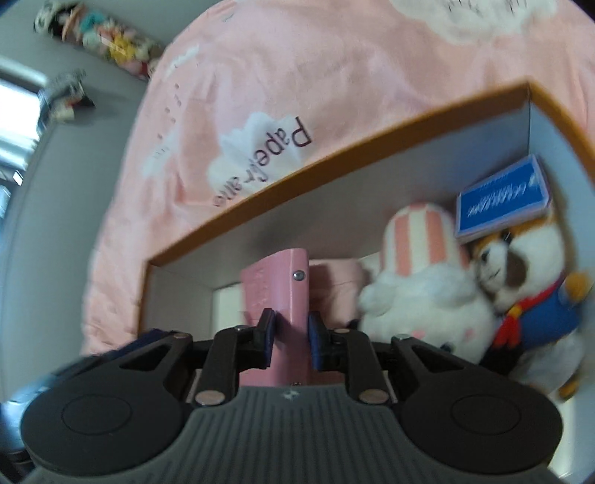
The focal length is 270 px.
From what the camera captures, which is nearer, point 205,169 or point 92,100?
point 205,169

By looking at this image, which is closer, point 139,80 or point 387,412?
point 387,412

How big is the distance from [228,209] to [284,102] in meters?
0.122

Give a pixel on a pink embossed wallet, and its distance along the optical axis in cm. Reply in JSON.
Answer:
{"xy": [282, 298], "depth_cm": 14.8}

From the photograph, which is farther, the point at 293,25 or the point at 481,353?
the point at 293,25

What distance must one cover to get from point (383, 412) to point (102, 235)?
0.654 m

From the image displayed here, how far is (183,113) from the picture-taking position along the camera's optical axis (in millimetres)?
311

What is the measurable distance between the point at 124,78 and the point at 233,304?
1990 millimetres

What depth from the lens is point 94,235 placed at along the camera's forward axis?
118.5cm

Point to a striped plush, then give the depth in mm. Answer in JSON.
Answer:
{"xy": [424, 268], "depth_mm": 132}

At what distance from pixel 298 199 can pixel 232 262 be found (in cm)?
9.2

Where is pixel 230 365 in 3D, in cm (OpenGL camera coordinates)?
(-1.8, -3.1, -7.1)

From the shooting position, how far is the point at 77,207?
112.0cm

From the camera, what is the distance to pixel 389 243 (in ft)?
0.508

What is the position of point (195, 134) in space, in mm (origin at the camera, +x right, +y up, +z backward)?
(-121, 145, -311)

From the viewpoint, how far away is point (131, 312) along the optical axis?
41.4 centimetres

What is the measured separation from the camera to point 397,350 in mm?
82

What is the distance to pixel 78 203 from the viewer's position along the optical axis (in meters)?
1.126

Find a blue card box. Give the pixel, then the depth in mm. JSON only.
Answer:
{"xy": [501, 201], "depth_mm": 117}

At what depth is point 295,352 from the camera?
133 mm
